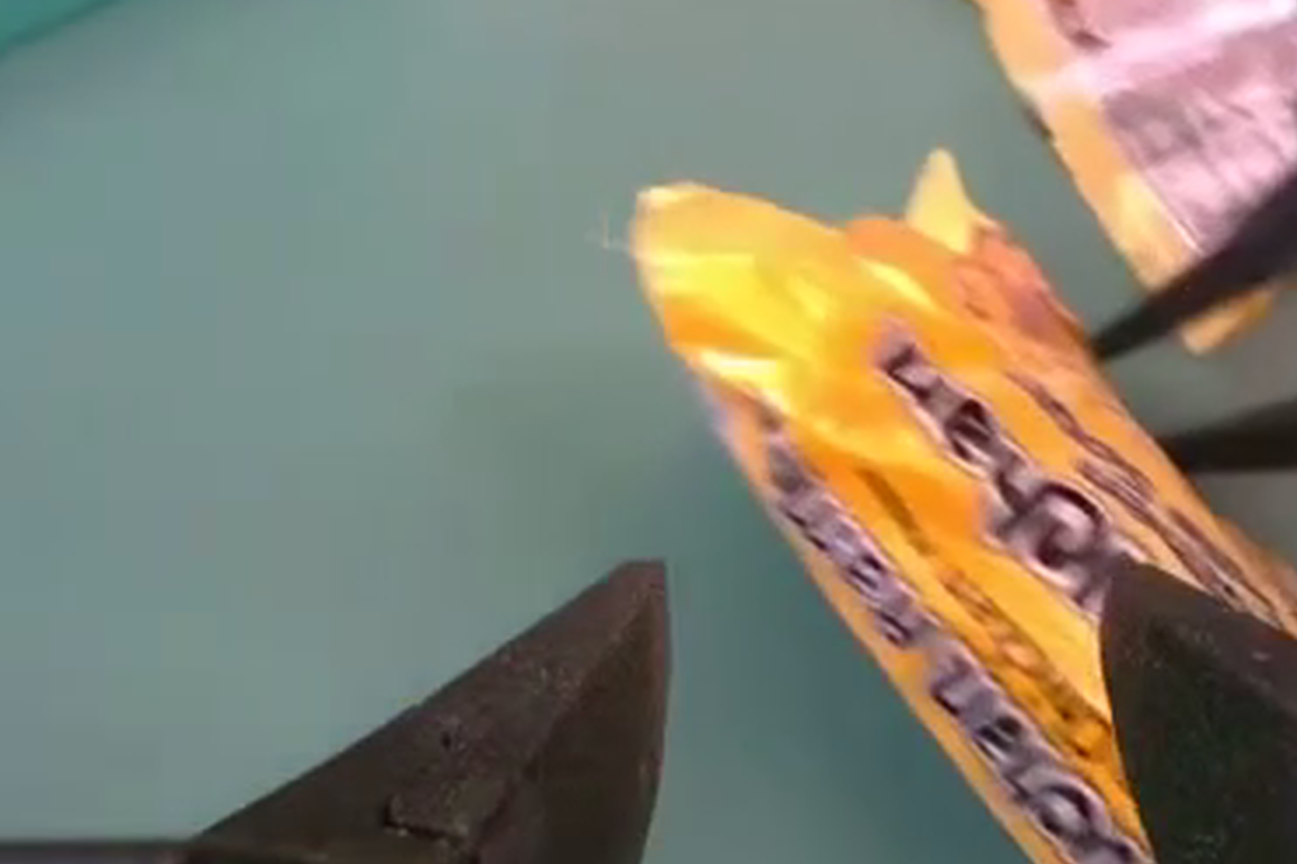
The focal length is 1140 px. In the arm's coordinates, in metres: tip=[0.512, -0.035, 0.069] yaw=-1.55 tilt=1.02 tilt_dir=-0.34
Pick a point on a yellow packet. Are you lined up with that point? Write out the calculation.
Yellow packet: pixel (959, 473)
Going straight down, the gripper lands at: (620, 781)
Offset right in the image ≈ 0.021 m
Offset up in the image ≈ 0.028 m
Image right, in the arm's axes = (cos(yaw), sin(yaw)) = (cos(-1.55), sin(-1.55)) = (0.021, -1.000)
Image up, in the arm's axes = (-sin(yaw), cos(yaw)) = (1.000, 0.021)
Move = offset right × image right + offset up × image up = 0.021 × (0.021, -1.000) + 0.028 × (1.000, 0.021) = (0.028, -0.020) m
New position = tip + move = (0.512, -0.035) + (0.028, -0.020) = (0.540, -0.055) m
Distance to move = √(0.028² + (-0.020)²) = 0.034 m
Lined up (within 0.02 m)? 0.034 ≥ 0.02, so no
